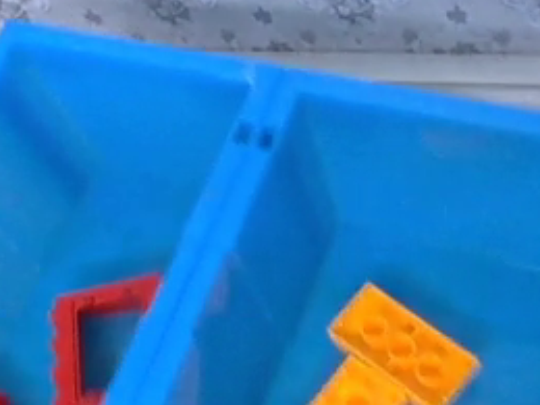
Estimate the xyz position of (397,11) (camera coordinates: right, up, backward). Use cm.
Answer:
(7.3, 11.0, -47.8)

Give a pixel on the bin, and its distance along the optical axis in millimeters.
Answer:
[119,48], 378 millimeters

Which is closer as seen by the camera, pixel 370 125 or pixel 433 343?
pixel 370 125

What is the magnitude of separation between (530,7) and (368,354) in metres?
0.218

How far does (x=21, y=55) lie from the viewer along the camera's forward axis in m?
0.400

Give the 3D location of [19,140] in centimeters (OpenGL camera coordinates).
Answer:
(-12.8, 3.2, -41.4)

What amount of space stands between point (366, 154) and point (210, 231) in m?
0.087

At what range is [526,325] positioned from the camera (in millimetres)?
385

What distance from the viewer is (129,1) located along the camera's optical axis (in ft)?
1.685

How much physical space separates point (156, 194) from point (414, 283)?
154 mm

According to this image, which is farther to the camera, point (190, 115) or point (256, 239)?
point (190, 115)

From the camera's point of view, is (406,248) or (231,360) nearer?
(231,360)

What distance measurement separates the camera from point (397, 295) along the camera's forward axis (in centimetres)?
40.4

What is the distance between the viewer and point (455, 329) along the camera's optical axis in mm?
390

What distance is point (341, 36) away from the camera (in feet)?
1.659

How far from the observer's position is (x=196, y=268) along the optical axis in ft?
1.025

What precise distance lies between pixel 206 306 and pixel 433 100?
0.121 metres

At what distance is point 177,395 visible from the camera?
29.7 centimetres
